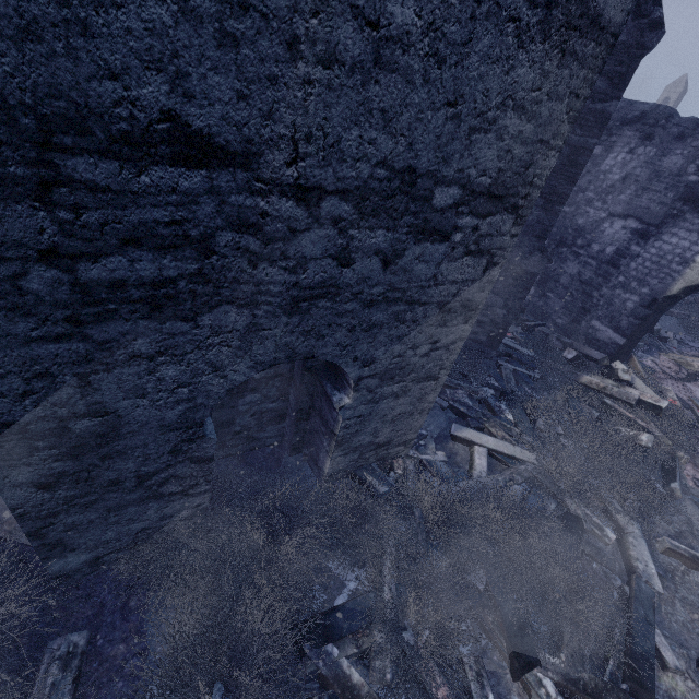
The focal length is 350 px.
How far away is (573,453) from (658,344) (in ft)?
23.7

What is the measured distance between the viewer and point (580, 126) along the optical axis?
4730 millimetres

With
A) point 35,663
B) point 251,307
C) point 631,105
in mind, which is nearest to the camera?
point 251,307

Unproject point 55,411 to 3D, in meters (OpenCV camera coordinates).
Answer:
(-1.52, 0.32, 1.81)

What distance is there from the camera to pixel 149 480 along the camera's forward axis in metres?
2.45

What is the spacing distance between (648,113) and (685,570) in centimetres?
725

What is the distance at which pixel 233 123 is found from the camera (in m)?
1.42

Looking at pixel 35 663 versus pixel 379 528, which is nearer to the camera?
pixel 35 663

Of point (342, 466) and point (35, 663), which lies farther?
point (342, 466)

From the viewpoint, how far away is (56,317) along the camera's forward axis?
1541 mm

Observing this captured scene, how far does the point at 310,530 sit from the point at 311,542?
11cm

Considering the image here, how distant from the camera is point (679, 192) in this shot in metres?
5.90

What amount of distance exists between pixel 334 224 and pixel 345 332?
80 cm

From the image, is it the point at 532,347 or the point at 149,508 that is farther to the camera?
the point at 532,347

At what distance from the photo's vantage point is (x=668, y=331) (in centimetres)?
1016

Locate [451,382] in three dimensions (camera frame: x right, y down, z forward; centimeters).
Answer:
(166, 54, 568)

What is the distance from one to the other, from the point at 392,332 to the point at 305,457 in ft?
6.87

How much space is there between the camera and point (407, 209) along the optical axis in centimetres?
209

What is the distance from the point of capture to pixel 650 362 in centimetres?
854

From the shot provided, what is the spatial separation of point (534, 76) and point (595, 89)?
149 inches

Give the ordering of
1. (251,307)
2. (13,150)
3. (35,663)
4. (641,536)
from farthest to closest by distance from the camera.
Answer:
(641,536) > (35,663) > (251,307) > (13,150)

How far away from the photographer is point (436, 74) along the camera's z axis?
169 cm

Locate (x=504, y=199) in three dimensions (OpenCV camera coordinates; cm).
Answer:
(107, -104, 243)
